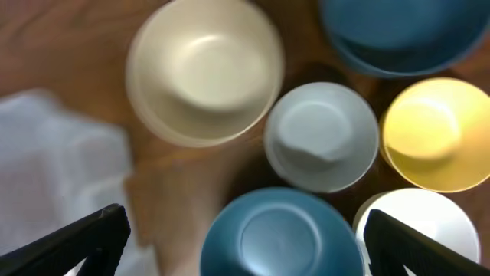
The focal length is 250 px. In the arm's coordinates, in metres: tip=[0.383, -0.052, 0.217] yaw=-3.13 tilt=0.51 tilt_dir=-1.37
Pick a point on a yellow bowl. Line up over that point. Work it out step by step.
Yellow bowl: pixel (436, 134)
Spot straight below the gripper: (262, 177)
Gap right in the image ≈ 0.210 m
Gap up in the image ≈ 0.054 m
Image right, in the arm's axes = (cos(yaw), sin(yaw)) = (cos(-3.13), sin(-3.13)) = (-1.000, -0.012)
Image up, in the arm's axes = (-sin(yaw), cos(yaw)) = (0.012, -1.000)
Move = gap right · image right + gap up · image up = 0.210 · (-1.000, -0.012) + 0.054 · (0.012, -1.000) = (-0.209, -0.057) m
Goal = tip + move = (0.383, -0.052) + (-0.209, -0.057) = (0.174, -0.109) m
Length of the move = √((-0.209)² + (-0.057)²) = 0.217 m
Lined up before the move (within 0.02 m)? 0.217 ≥ 0.02, so no
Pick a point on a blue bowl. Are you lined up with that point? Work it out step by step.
Blue bowl: pixel (279, 234)
Spot straight below the gripper: (262, 177)
Gap right in the image ≈ 0.021 m
Gap up in the image ≈ -0.072 m
Image right, in the arm's axes = (cos(yaw), sin(yaw)) = (cos(-3.13), sin(-3.13)) = (-1.000, -0.012)
Image up, in the arm's axes = (-sin(yaw), cos(yaw)) = (0.012, -1.000)
Move = gap right · image right + gap up · image up = 0.021 · (-1.000, -0.012) + (-0.072) · (0.012, -1.000) = (-0.022, 0.072) m
Goal = tip + move = (0.383, -0.052) + (-0.022, 0.072) = (0.361, 0.020) m
Length of the move = √((-0.022)² + 0.072²) = 0.075 m
Lined up (within 0.02 m)? 0.075 ≥ 0.02, so no
